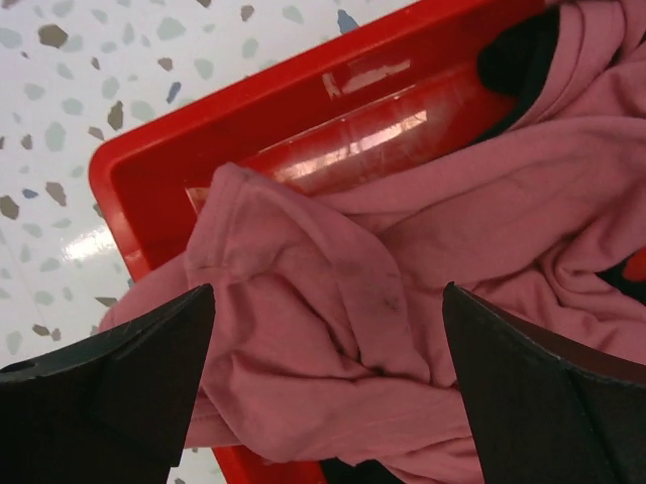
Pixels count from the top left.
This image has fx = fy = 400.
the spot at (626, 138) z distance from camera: 208 mm
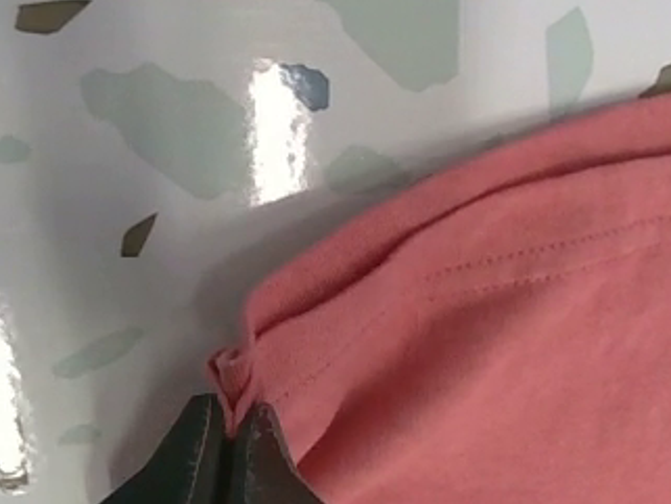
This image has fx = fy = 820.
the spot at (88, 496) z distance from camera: 172 mm
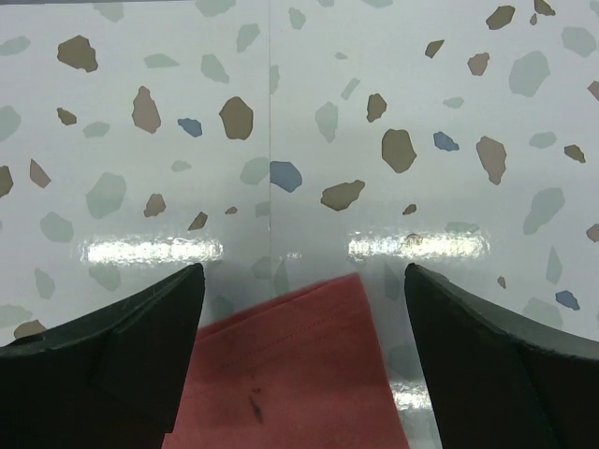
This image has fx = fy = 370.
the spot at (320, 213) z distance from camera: 158 mm
